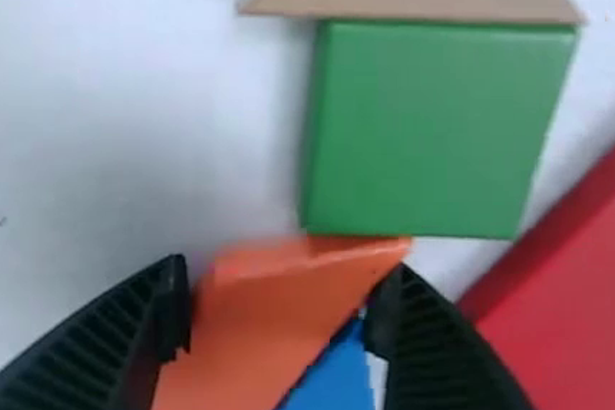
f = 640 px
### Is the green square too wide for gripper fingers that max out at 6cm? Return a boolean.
false

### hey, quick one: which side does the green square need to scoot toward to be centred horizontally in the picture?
left

